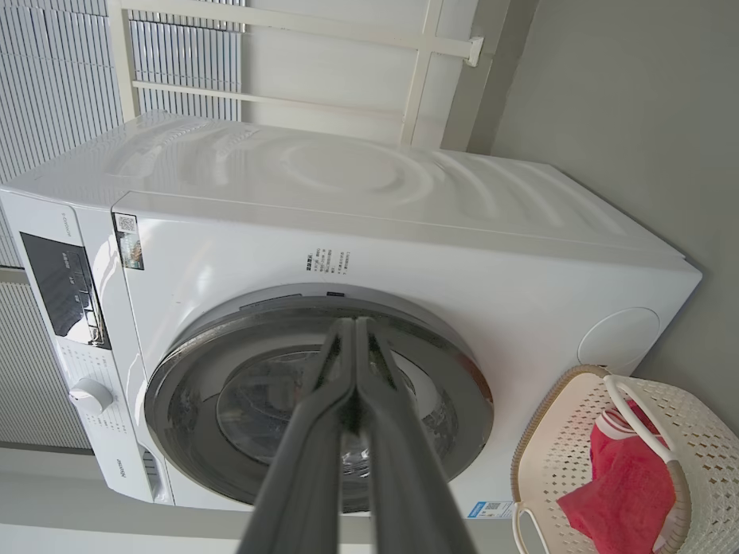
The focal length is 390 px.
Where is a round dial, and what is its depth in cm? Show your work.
Position in the image: (89, 395)
Endpoints: (77, 382), (103, 411)
Size in the image = sqrt((103 - 77)^2 + (411 - 382)^2) = 39 px
Real size: about 5.5 cm
Depth = focal length * real size / size in the image = 390 * 5.5 / 39 = 55.0 cm
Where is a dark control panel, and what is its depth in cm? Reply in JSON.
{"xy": [64, 287], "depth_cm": 46.3}
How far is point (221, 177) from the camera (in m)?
0.503
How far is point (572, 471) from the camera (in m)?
0.622
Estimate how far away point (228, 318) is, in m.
0.440
